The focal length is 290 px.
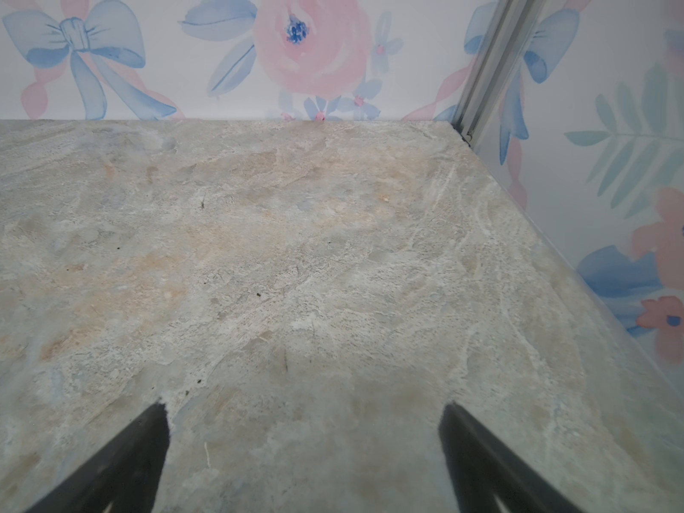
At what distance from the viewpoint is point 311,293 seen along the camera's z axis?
0.213 metres

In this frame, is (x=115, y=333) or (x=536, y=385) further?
(x=536, y=385)

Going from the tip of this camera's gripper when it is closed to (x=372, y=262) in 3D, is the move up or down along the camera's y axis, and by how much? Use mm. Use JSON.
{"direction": "up", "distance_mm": 45}

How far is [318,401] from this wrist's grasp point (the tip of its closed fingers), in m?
0.080

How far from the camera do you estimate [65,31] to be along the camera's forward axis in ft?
0.897

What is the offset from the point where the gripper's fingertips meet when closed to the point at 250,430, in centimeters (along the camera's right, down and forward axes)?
(-3.8, 3.9, 5.9)

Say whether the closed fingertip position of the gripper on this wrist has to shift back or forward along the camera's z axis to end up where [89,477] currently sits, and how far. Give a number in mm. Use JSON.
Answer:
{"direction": "back", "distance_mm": 35}

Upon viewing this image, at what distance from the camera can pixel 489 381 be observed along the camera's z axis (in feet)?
0.622

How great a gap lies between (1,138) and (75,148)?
0.093 metres

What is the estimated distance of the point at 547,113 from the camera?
342 mm

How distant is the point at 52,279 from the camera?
188mm

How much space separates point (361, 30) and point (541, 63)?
201mm

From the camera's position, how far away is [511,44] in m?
0.361

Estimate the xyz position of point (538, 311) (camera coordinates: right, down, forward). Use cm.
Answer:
(14.0, 3.8, 22.8)

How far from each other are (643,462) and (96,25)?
55.0 cm

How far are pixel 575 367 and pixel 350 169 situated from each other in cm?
23.8

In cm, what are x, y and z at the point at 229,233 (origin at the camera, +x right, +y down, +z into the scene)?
(-9.9, -1.8, 23.9)

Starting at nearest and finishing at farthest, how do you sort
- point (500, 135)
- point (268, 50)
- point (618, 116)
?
1. point (618, 116)
2. point (268, 50)
3. point (500, 135)

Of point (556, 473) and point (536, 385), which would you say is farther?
point (536, 385)

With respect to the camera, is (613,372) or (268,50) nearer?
(613,372)

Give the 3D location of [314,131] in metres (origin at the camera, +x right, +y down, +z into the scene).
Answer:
(-0.037, -0.149, 0.363)

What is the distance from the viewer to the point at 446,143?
14.62 inches

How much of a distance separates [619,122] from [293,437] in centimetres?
35.5

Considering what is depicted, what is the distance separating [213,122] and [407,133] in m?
0.247

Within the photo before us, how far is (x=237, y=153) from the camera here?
313 millimetres

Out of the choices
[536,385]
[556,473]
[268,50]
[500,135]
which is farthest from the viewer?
[500,135]

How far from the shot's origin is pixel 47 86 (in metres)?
0.298
